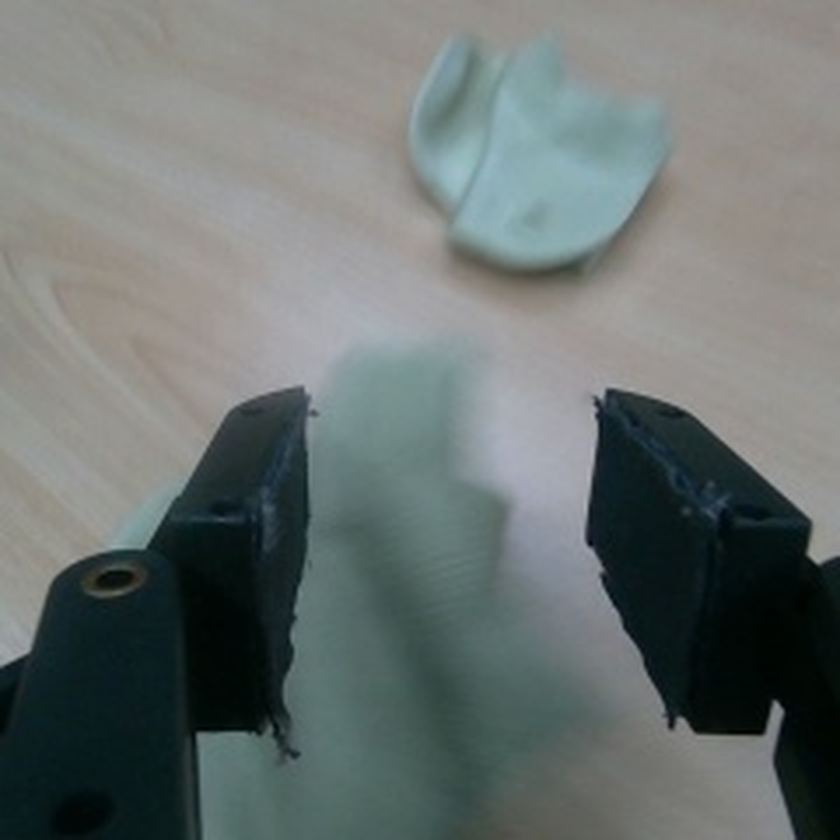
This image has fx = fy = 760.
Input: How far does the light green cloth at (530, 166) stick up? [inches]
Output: 1 in
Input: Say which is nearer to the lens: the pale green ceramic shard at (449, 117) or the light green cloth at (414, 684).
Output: the light green cloth
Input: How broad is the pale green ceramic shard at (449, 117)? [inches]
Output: 1 in
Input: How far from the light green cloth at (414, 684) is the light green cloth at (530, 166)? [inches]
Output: 6 in
